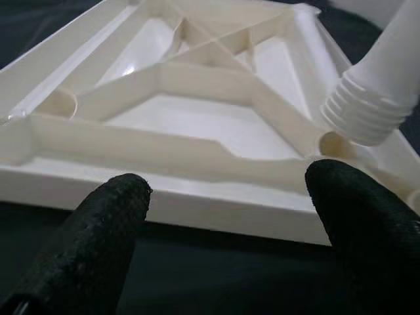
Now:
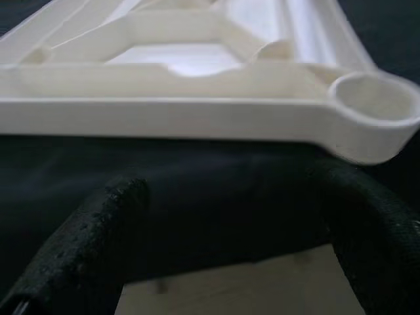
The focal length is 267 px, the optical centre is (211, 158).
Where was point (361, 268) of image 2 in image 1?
on the gripper
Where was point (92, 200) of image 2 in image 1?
on the gripper
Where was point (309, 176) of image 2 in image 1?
on the gripper
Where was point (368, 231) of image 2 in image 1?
on the gripper
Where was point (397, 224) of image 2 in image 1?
on the gripper
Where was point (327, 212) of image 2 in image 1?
on the gripper
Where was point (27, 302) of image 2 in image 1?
on the gripper
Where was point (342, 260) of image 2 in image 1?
on the gripper
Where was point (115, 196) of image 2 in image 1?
on the gripper
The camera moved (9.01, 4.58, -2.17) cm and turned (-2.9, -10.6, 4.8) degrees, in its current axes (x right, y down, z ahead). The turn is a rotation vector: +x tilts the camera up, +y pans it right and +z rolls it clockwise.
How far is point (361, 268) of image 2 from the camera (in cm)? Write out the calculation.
Match in image 1: it moves with the camera, so can't triangulate
Estimated depth: about 7.1 cm
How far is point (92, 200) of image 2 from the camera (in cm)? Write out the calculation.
Match in image 1: it moves with the camera, so can't triangulate
Estimated depth: about 7.4 cm
